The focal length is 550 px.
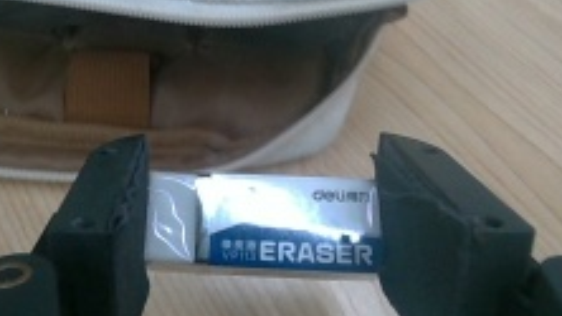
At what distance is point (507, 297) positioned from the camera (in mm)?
74

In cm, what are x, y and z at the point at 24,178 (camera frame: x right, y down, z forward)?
(-7.7, 0.6, 15.6)

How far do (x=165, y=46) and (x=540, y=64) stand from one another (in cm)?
11.9

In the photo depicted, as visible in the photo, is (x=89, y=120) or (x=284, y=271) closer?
(x=284, y=271)

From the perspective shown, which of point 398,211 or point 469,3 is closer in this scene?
point 398,211

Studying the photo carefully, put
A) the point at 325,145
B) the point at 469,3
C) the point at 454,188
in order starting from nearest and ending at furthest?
the point at 454,188 < the point at 325,145 < the point at 469,3

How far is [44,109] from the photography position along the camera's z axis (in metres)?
0.162

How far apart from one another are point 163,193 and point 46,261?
2.4 cm

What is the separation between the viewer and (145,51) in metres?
0.164

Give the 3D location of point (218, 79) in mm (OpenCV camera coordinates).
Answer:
(-19, -24, 164)

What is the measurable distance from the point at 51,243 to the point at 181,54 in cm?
10.8

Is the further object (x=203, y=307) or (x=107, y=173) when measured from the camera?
(x=203, y=307)

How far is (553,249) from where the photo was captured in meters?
0.157

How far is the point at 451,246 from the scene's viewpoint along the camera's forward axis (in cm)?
7.4

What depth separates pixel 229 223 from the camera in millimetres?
84

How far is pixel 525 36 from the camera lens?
0.190 meters

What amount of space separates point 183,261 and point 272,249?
1.4 cm

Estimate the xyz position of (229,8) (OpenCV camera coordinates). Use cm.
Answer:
(-1.0, -2.8, 10.1)

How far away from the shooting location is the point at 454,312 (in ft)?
0.245

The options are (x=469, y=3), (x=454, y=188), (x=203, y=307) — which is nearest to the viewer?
(x=454, y=188)

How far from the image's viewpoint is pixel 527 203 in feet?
0.533

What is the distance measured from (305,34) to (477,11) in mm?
66
